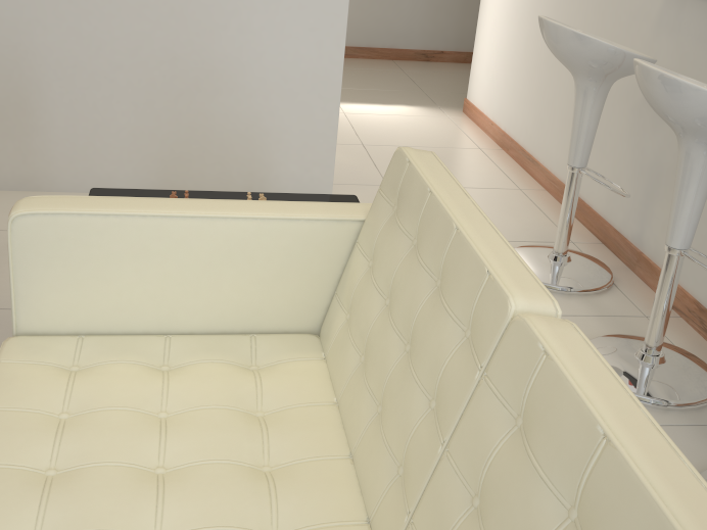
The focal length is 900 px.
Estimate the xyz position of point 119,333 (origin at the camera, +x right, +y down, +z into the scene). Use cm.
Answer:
(-54, 16, 207)

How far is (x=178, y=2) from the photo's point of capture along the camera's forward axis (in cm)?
382

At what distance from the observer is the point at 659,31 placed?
3672 mm

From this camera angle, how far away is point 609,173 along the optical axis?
4.08 meters

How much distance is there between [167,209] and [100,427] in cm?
51

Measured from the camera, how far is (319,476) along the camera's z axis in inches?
65.2

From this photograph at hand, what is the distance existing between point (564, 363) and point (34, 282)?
1288 millimetres

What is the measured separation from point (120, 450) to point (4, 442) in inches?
8.5

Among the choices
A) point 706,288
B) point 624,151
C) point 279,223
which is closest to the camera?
point 279,223

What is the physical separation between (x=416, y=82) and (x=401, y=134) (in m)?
1.52

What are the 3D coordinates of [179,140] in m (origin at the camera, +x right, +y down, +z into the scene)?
(-0.80, -0.57, 4.08)

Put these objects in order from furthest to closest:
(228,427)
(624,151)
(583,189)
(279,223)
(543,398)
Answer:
(583,189) → (624,151) → (279,223) → (228,427) → (543,398)

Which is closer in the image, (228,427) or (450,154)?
(228,427)

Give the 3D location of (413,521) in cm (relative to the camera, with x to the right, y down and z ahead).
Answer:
(9, 39, 140)

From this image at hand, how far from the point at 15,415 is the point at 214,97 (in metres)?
2.51

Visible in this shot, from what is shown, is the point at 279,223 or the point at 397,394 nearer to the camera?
the point at 397,394

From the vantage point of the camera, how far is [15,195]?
3.99m

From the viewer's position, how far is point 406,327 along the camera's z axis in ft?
5.42

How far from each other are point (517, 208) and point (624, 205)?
0.61 m

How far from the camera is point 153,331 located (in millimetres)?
2084

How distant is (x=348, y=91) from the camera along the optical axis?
6409 millimetres

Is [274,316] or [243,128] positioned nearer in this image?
[274,316]

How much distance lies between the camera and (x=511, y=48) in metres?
5.28
